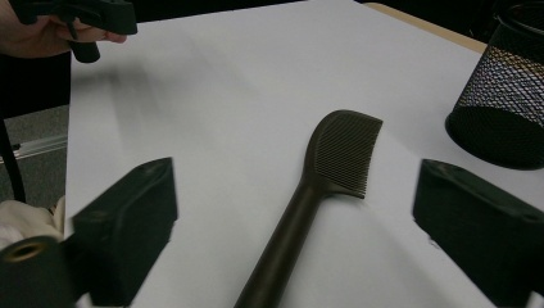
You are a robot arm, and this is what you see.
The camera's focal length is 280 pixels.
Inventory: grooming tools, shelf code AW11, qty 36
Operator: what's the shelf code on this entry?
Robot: AW11
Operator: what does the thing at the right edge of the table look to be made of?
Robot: It looks like black wire mesh, probably metal.
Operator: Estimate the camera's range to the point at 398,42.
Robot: 40.2 centimeters
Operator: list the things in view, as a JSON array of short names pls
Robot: ["comb", "black cup", "white tabletop", "gripper fingers", "hand", "dark device held in the hand"]
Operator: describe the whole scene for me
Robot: A dark comb with a long handle lies on a white table, between the two black fingers of a gripper. A black mesh cup stands at the right, and a hand at the top left is holding a dark device.
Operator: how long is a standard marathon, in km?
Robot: About 42.2 km
